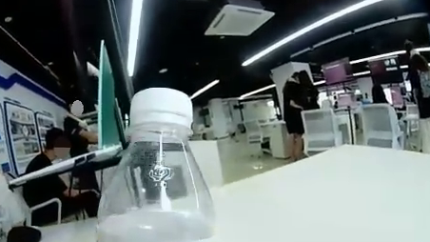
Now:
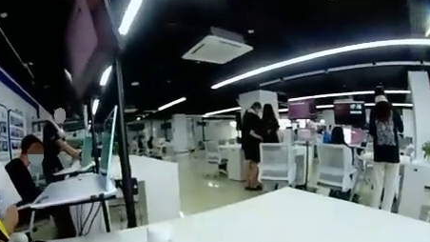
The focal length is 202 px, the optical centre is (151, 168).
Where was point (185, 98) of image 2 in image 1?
[217, 80]
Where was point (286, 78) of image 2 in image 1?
[315, 45]
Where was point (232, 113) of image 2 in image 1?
[268, 92]
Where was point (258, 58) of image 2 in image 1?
[282, 26]
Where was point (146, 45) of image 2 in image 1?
[165, 27]
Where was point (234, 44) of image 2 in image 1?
[254, 11]
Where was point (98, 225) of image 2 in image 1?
hidden
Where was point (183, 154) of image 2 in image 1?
[223, 139]
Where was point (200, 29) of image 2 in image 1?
[215, 0]
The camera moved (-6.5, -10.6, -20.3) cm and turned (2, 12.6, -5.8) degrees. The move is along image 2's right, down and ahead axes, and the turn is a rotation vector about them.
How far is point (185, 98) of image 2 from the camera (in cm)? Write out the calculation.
In image 1: (217, 80)
Lens distortion: too large to triangulate
Depth ~ 514.3 cm
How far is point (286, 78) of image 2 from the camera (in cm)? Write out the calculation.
In image 1: (315, 45)
Lens distortion: too large to triangulate
Depth ~ 410.3 cm
